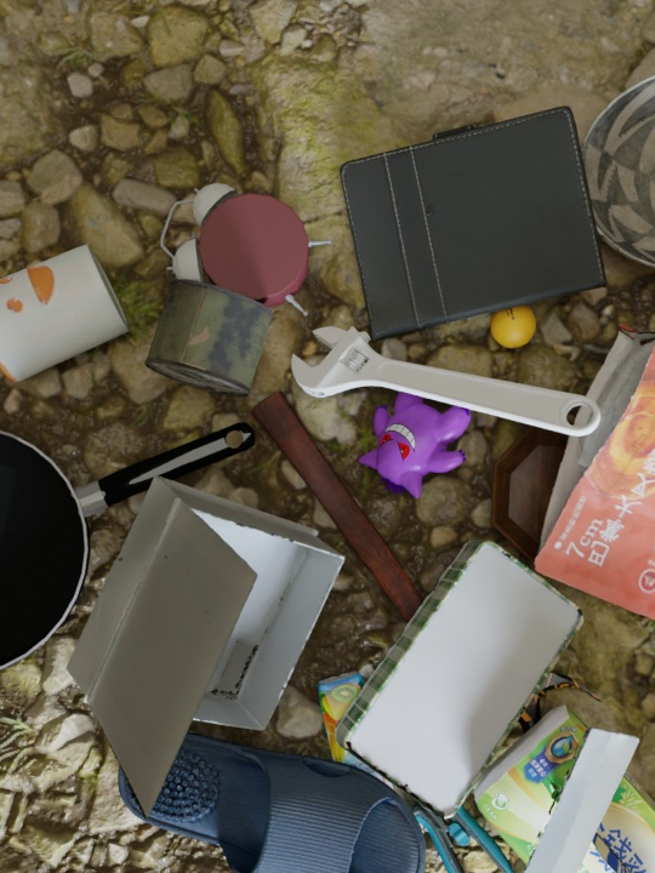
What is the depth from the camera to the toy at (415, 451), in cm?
94.7
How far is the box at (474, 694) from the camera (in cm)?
90.2
